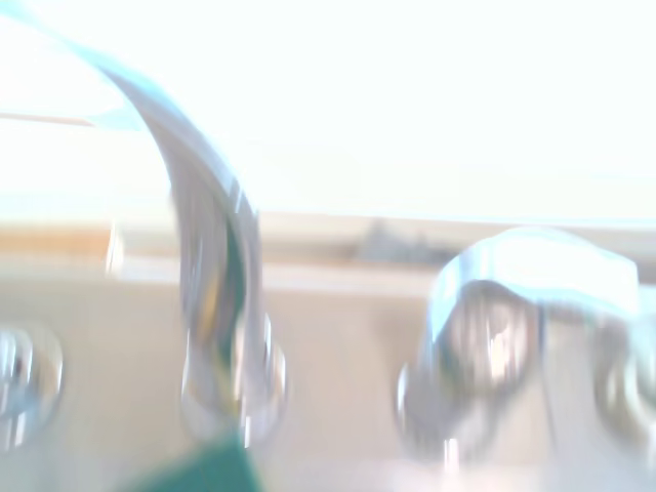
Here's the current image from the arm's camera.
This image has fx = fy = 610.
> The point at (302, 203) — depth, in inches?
19.5
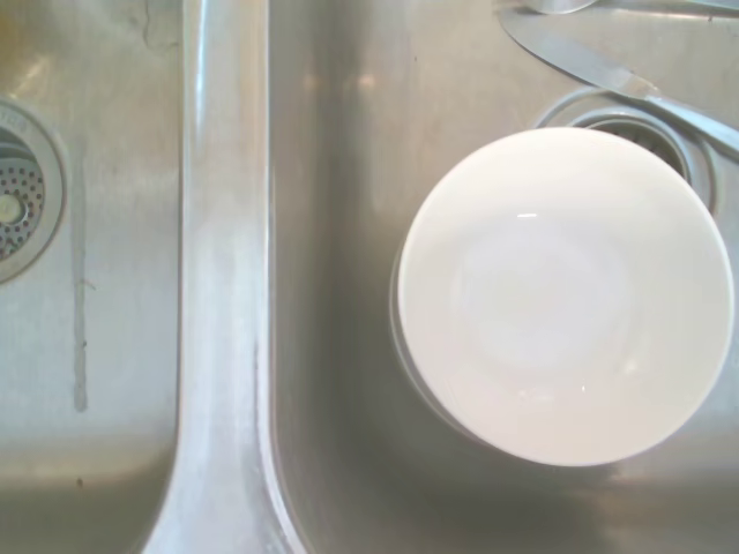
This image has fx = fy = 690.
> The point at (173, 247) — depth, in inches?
15.9
